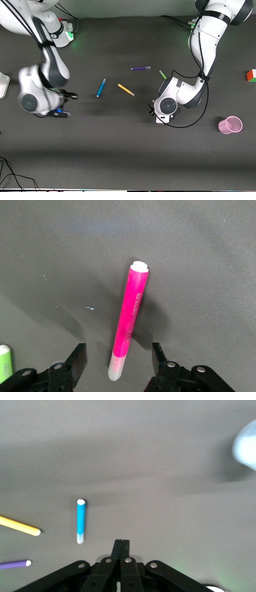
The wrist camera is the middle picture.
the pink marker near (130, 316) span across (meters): 0.015
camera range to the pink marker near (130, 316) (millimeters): 139
